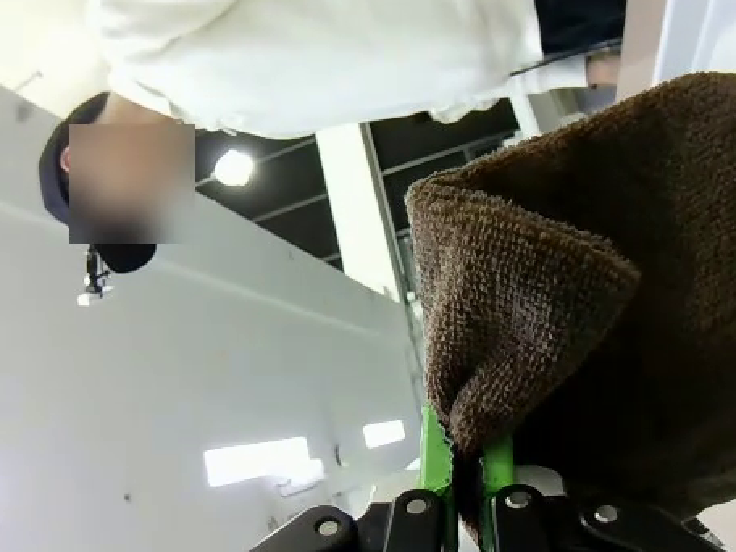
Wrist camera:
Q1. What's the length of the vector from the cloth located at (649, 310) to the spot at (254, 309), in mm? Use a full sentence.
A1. The actual distance between the cloth located at (649, 310) and the spot at (254, 309) is close to 3485 mm.

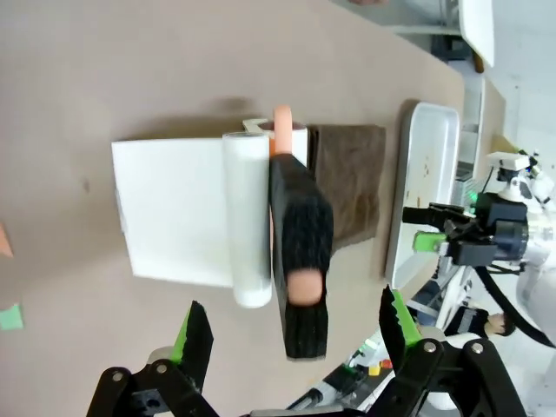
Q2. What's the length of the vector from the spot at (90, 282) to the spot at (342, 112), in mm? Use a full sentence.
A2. The actual distance between the spot at (90, 282) and the spot at (342, 112) is close to 320 mm.

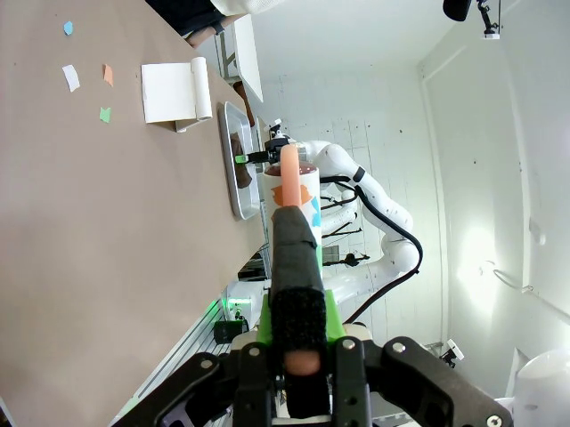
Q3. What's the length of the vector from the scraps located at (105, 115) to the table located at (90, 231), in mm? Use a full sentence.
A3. The actual distance between the scraps located at (105, 115) and the table located at (90, 231) is close to 154 mm.

